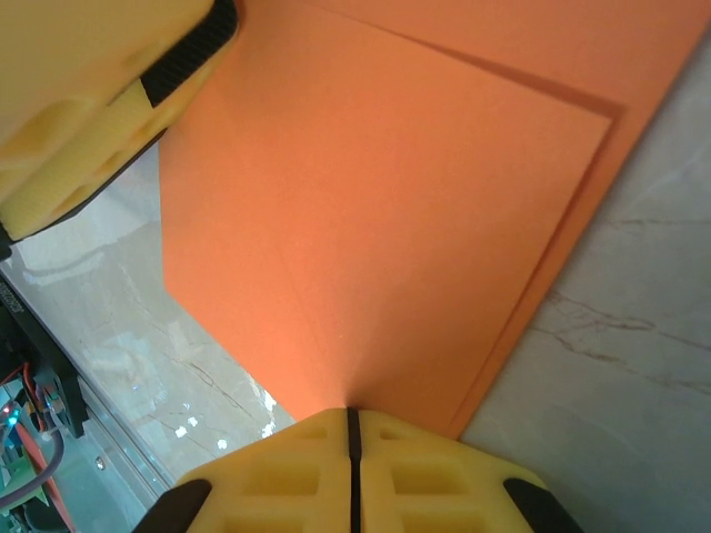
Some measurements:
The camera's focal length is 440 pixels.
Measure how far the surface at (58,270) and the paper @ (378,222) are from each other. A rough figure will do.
around 8 inches
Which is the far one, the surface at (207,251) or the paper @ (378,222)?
the surface at (207,251)
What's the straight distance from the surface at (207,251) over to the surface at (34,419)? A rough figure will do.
around 13 inches
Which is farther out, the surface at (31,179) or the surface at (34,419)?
the surface at (34,419)
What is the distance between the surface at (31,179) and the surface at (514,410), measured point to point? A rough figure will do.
around 4 inches
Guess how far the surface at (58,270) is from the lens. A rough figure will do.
around 9 inches
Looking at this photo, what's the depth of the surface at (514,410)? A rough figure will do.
around 3 inches
